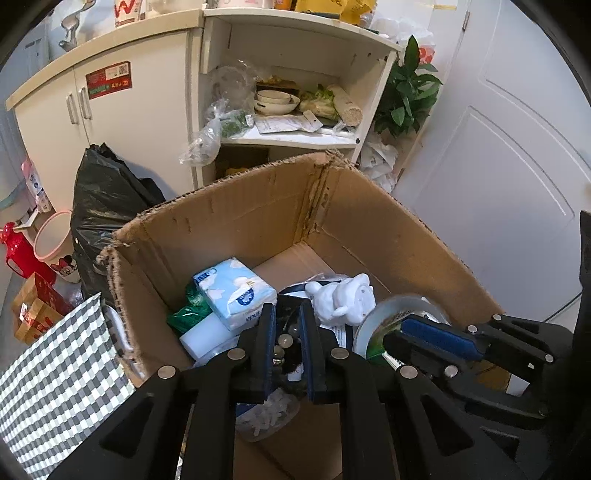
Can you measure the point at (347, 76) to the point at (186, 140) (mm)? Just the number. 626
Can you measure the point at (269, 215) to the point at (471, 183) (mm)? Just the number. 718
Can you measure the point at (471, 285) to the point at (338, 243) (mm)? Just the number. 169
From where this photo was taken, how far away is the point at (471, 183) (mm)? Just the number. 537
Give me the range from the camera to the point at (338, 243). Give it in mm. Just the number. 282
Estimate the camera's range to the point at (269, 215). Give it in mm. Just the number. 233
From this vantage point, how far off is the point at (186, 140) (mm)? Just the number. 506
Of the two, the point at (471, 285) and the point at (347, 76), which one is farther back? point at (347, 76)
